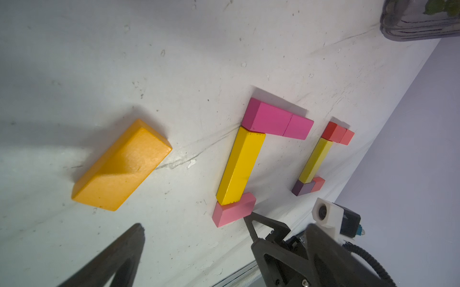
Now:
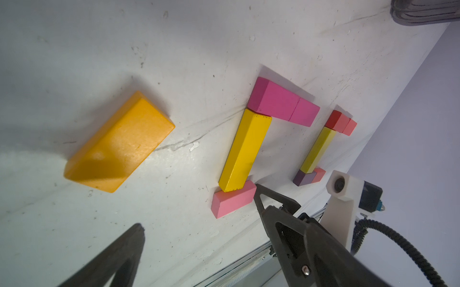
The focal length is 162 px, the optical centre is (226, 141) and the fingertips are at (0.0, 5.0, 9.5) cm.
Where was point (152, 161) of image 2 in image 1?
[152, 179]
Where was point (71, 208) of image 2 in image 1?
[76, 225]
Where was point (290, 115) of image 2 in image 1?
[284, 130]
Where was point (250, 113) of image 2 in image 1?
[244, 132]
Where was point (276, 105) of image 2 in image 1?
[269, 122]
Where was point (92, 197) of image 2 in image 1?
[96, 214]
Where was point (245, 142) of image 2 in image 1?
[240, 158]
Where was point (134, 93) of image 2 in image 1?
[135, 121]
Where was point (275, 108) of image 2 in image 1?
[269, 125]
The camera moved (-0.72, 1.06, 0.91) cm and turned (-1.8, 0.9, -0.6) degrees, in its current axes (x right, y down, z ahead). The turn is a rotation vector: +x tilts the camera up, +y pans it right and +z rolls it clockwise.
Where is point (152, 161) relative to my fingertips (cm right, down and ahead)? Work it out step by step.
Same point in image 1: (152, 179)
Lens distortion: small
Corrected for the turn = (152, 179) rotated by (1.8, -0.9, 0.6) degrees = (149, 173)
Disparity in y = 173 − 161 = 12 px
Pixels from centre = 173 − 141 = 32 px
Depth = (focal length × move down − pixels from centre × move ahead) ÷ disparity = (162 × 1.06 − 32 × 0.91) ÷ 12 = (171.72 − 29.12) ÷ 12 = 142.6 ÷ 12 = 11.9 cm
Right of the camera = (x − centre x) × depth ÷ focal length = (152 − 226) × 11.9 ÷ 162 = -5.4 cm
Down from the camera = (y − centre y) × depth ÷ focal length = (161 − 141) × 11.9 ÷ 162 = 1.5 cm
Offset = (right, down, depth) − fingertips = (-5.4, 1.5, 11.9) − (0.0, 5.0, 9.5) = (-5.4, -3.5, 2.4) cm
Between the fingers? no
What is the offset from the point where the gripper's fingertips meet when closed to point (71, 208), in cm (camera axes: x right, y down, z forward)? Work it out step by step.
Same point in image 1: (76, 225)
Lens distortion: small, but non-square pixels can throw off triangulation
Depth ≈ 11.1 cm
Right of the camera ≈ -10.7 cm
Down from the camera ≈ 4.3 cm
Offset = (right, down, depth) − fingertips = (-10.7, 4.3, 11.1) − (0.0, 5.0, 9.5) = (-10.7, -0.7, 1.6) cm
Between the fingers? no
